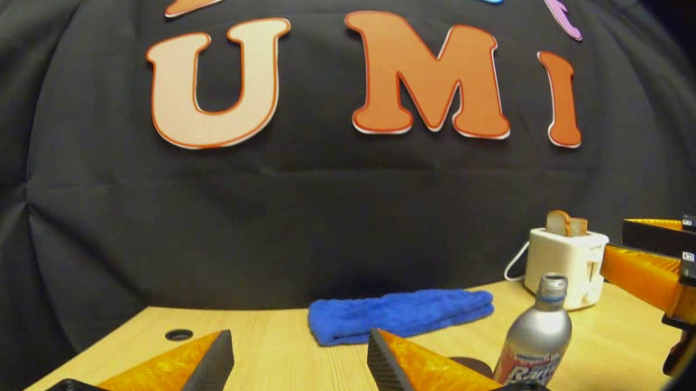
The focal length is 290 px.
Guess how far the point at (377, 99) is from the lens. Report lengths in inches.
About 21.2in.
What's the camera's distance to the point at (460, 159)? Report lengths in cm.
56.3cm.
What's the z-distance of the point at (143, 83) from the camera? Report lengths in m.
I'd estimate 0.462m.
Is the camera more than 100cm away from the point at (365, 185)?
no
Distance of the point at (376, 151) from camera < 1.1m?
yes
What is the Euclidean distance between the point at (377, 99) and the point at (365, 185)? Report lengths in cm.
Best guess: 19.4cm.
